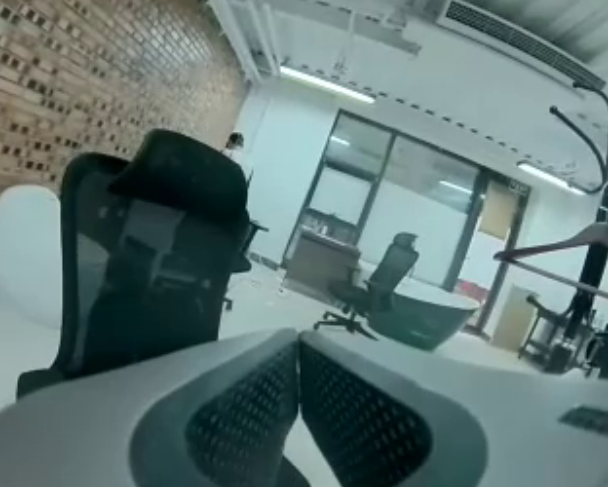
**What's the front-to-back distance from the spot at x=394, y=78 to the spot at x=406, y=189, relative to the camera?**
169cm, approximately.

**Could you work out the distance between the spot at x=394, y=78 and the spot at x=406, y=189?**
About 244cm, straight-line.

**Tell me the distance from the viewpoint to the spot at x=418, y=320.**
I'd say 423cm.

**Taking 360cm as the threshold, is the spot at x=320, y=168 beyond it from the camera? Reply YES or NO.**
YES

